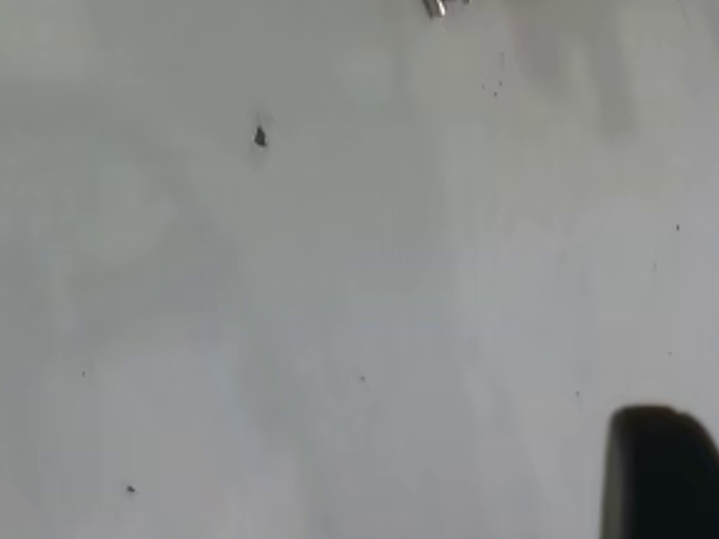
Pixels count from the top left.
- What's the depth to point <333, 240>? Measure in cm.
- 34.8 cm
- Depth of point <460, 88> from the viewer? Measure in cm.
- 40.7 cm
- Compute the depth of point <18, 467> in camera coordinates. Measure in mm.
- 265 mm
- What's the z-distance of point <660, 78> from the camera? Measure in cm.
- 51.7 cm
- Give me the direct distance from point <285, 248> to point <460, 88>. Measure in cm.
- 9.6 cm
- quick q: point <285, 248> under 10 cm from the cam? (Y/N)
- N
